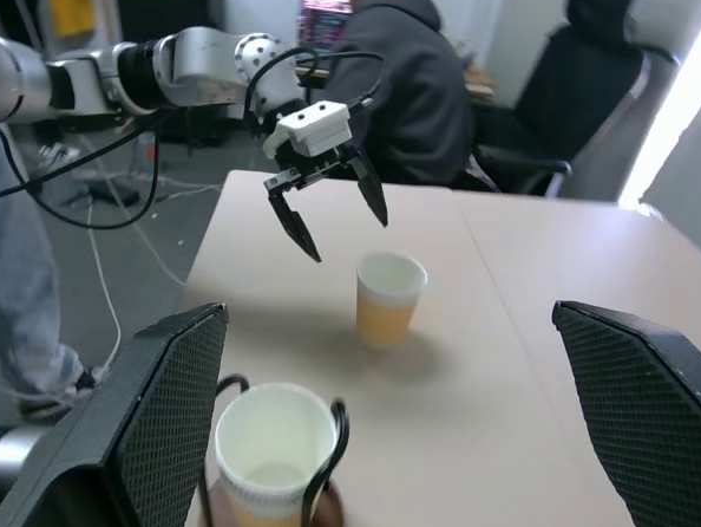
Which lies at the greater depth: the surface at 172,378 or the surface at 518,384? the surface at 518,384
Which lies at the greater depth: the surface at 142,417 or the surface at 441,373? the surface at 441,373
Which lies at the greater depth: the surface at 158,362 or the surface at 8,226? the surface at 8,226
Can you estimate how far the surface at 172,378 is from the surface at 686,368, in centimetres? about 7.8 cm
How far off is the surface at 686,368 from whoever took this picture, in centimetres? about 7.0 cm
